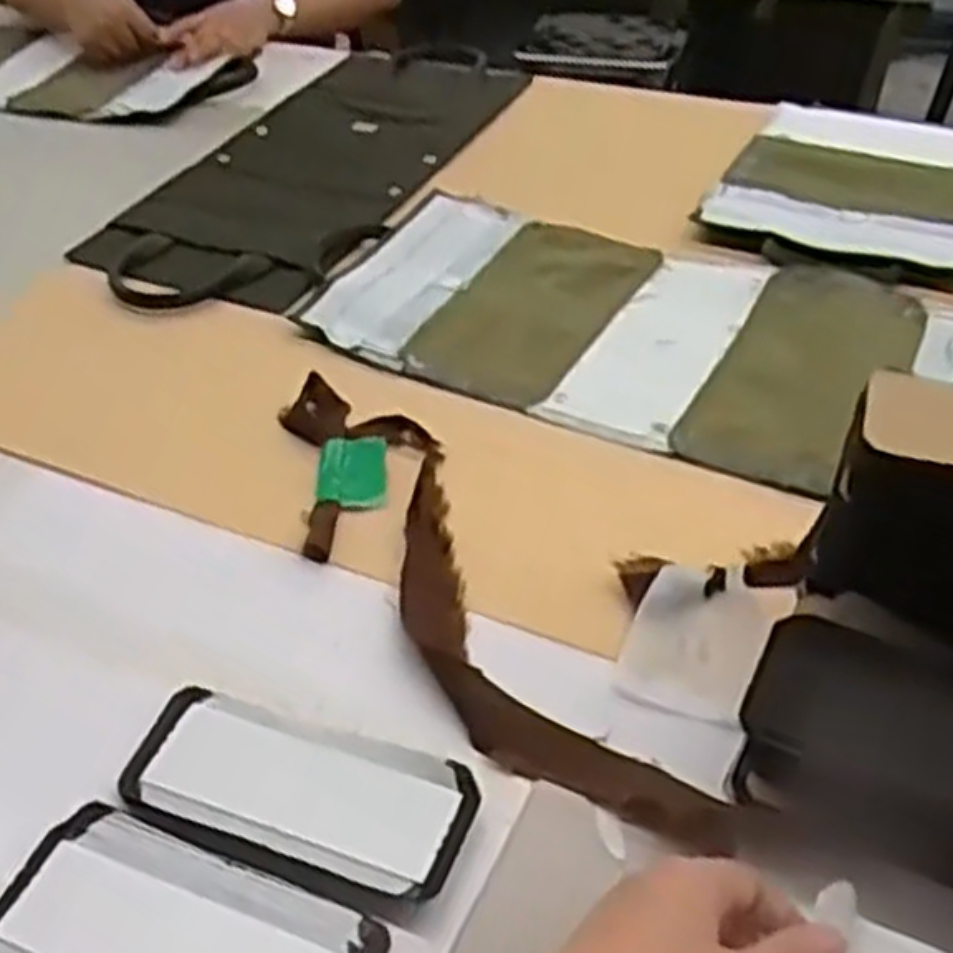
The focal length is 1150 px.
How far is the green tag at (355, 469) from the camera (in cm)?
75.2
